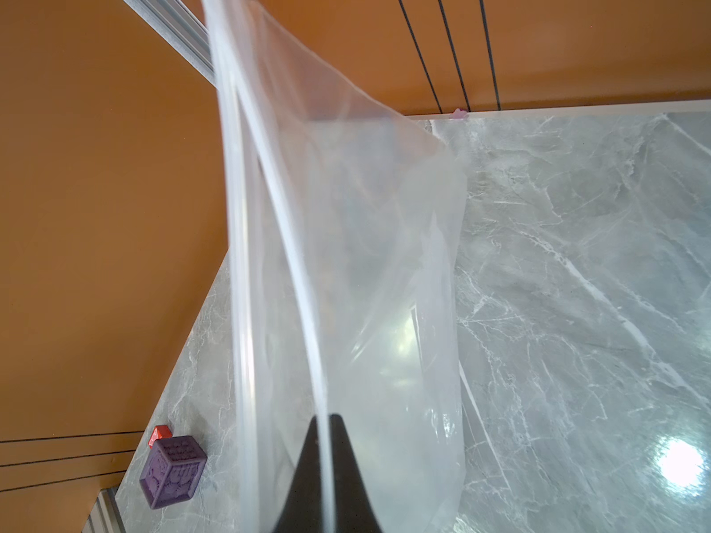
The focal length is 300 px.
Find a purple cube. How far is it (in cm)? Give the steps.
Pixel: (173, 467)
Edges: (145, 463), (199, 482)
Apparent span = sqrt((199 - 145)^2 + (482 - 463)^2) = 57 px
Physical span: about 7.6 cm
Depth = focal length * physical span / apparent span = 300 * 7.6 / 57 = 40.0 cm
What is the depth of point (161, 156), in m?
0.49
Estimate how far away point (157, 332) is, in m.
0.54
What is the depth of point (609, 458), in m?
0.21
